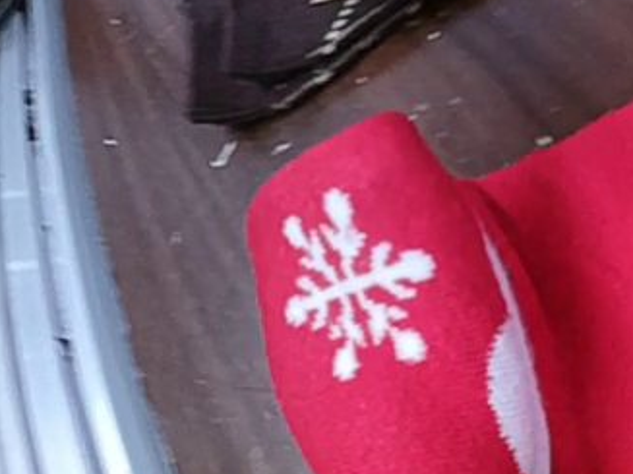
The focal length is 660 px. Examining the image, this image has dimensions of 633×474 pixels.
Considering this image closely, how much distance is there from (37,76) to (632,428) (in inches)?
11.42

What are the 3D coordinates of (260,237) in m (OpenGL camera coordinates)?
(-0.008, 0.000, -0.096)

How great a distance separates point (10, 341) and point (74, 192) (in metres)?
0.058

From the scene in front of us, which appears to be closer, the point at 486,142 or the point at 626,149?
the point at 626,149

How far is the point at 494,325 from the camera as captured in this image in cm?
7.9

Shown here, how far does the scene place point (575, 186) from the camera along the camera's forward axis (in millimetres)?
102

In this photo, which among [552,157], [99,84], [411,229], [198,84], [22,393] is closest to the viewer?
[411,229]

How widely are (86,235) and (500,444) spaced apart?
17.2 centimetres

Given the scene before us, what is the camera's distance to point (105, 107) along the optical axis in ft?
0.763

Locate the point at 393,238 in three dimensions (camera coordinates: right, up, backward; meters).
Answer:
(0.010, 0.000, -0.082)

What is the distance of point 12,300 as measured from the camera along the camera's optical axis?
0.228 m

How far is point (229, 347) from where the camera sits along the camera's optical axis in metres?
0.153

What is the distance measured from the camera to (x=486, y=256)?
0.272 ft

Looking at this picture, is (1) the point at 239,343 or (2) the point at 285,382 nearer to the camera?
(2) the point at 285,382

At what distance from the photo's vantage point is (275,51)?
16.2cm

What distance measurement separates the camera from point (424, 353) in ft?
0.254

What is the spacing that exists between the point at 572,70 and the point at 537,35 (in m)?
0.013

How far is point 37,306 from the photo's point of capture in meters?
0.214

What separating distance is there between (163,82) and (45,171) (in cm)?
7.0

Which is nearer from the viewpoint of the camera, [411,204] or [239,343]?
[411,204]

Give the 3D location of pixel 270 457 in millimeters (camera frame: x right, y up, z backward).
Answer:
(-11, -47, -136)

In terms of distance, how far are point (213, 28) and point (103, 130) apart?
2.66 inches

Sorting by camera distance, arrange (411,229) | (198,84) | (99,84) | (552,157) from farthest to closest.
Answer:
1. (99,84)
2. (198,84)
3. (552,157)
4. (411,229)
